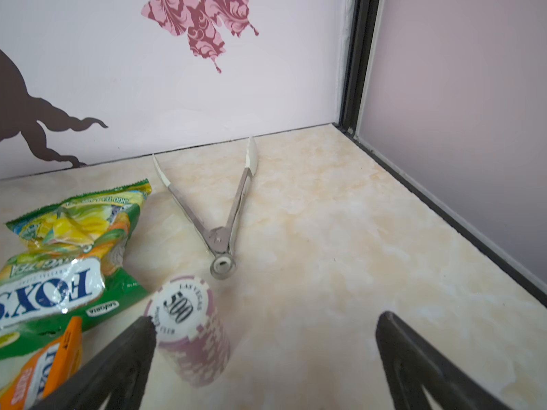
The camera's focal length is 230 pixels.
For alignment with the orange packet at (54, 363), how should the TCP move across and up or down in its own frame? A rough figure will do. 137 millimetres left, 68 millimetres down.
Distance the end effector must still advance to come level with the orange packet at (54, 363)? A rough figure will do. 23 millimetres.
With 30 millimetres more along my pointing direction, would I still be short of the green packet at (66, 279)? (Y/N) Y.
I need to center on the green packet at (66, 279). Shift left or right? Left.
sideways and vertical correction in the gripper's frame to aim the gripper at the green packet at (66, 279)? 163 millimetres left, 51 millimetres down.
